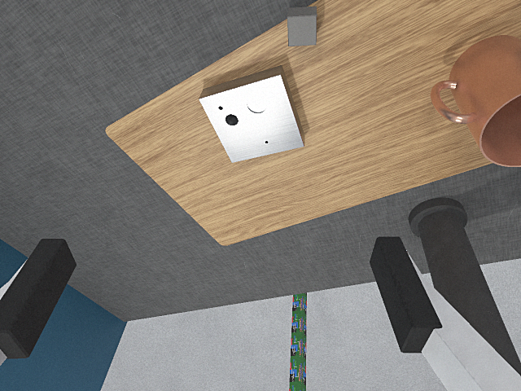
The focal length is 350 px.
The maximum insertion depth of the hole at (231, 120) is 2.4 cm.
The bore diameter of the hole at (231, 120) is 1.9 cm.
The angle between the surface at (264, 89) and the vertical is 90 deg.
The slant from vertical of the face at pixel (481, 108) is 0 deg.
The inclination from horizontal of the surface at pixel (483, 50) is 87 deg.
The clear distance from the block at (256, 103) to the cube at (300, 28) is 3.6 cm.
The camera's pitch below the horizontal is 45 deg.
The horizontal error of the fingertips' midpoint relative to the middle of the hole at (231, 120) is 17.7 cm.
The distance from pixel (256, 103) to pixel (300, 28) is 11.1 cm.
